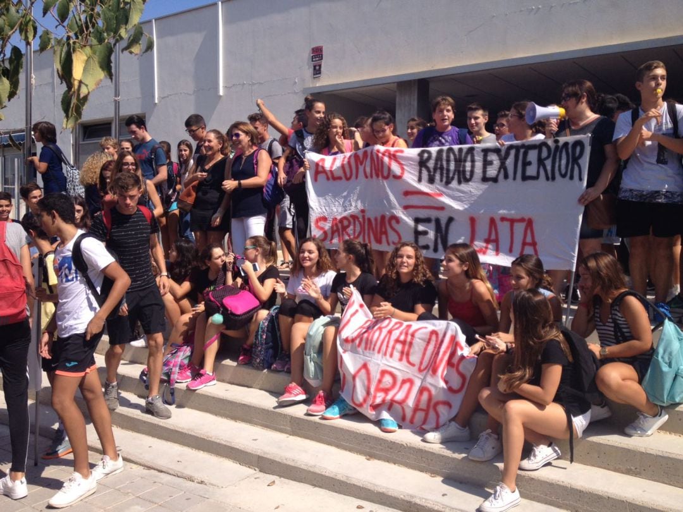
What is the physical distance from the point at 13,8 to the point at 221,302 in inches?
120

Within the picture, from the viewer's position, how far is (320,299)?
5.65 meters

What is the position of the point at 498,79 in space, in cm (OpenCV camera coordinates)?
(256, -287, 1118)

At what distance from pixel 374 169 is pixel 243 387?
2.36 m

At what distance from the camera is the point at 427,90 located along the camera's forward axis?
11633 mm

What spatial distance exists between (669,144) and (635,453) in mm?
2254

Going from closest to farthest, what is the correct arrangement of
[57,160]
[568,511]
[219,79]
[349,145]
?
[568,511], [349,145], [57,160], [219,79]

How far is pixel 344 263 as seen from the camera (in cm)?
568

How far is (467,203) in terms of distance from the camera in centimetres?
589

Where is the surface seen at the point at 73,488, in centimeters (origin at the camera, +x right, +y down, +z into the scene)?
(-176, 152, 449)

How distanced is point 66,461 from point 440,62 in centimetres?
829

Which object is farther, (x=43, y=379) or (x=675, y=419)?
(x=43, y=379)

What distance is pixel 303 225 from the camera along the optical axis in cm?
738

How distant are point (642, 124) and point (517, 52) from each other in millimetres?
5880

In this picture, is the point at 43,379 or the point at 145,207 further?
the point at 43,379

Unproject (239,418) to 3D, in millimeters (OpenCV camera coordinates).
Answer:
(-836, 1342, 5652)

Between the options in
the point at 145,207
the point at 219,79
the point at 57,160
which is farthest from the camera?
the point at 219,79

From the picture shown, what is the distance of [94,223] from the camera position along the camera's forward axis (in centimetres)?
577

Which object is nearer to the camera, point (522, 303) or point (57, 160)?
point (522, 303)

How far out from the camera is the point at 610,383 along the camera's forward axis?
13.3 feet

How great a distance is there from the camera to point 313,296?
221 inches

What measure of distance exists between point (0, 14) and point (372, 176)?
3571mm

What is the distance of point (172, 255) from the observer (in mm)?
7016
